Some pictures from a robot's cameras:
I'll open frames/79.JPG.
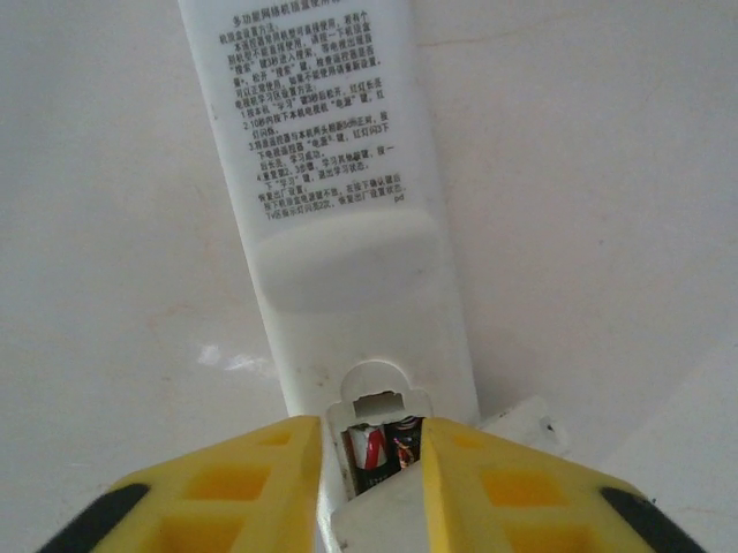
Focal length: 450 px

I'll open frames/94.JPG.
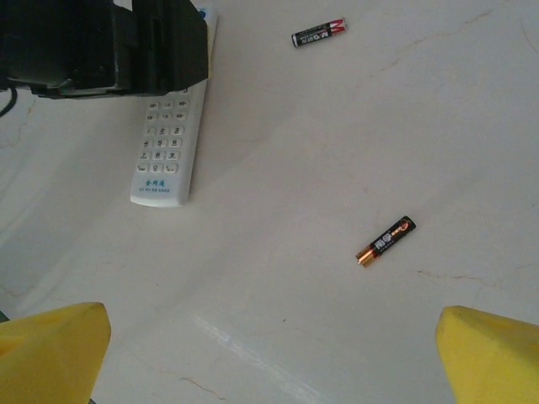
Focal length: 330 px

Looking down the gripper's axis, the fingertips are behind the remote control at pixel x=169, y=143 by 0.190 metres.
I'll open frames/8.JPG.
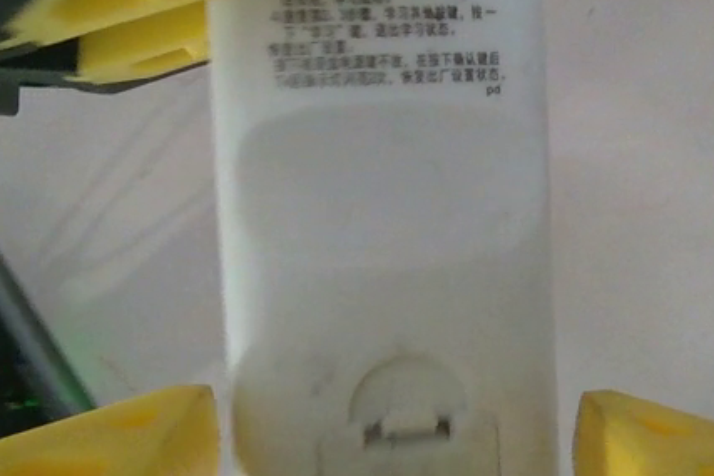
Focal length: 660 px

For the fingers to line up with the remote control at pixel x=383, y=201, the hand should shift 0.002 metres left.
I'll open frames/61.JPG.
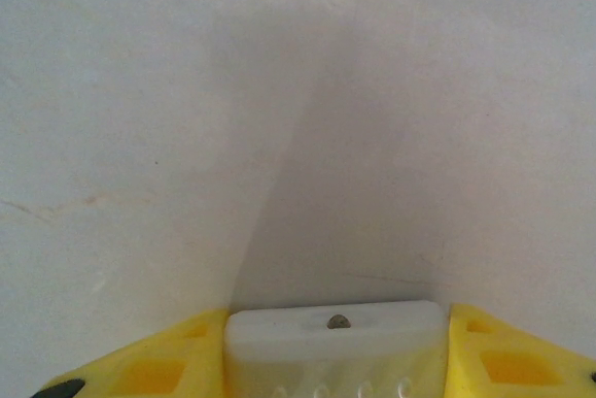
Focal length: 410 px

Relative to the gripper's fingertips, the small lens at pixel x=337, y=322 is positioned 0.000 metres right, 0.008 metres up and 0.004 metres back.
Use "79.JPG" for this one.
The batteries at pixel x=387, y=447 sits 0.019 metres from the gripper's fingertips.
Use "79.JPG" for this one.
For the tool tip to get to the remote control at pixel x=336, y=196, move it 0.008 metres left, 0.043 metres up and 0.027 metres forward.
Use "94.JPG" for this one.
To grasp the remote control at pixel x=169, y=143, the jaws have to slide left.
